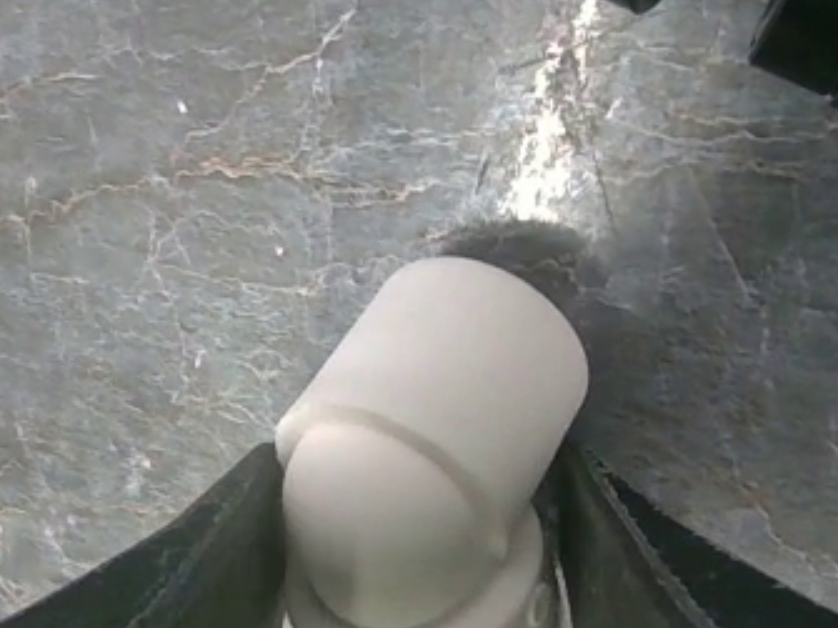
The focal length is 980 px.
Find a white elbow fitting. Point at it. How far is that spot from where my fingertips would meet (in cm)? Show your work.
Where the fingertips would meet: pixel (428, 467), depth ≈ 14.9 cm
White elbow fitting: pixel (421, 441), depth ≈ 12.0 cm
Ahead = object depth − fingertip depth = 12.0 − 14.9 = -2.9 cm
Right of the fingertips ≈ 0.0 cm
Down from the fingertips ≈ -0.7 cm
Straight-line distance = √(ahead² + right² + down²) = √((-2.9)² + 0.0² + (-0.7)²) = 3.0 cm
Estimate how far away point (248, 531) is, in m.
0.115
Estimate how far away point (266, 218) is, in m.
0.163
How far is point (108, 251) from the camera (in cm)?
18.0
